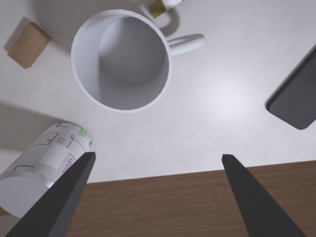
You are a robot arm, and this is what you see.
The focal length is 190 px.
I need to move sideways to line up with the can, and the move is 12 centimeters left.
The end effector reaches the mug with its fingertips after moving 4 centimeters left, 2 centimeters up and 16 centimeters forward.
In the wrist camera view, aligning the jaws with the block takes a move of 15 centimeters left and 4 centimeters up.
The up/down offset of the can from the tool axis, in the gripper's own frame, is 7 centimeters down.
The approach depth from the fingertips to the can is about 7 centimeters.
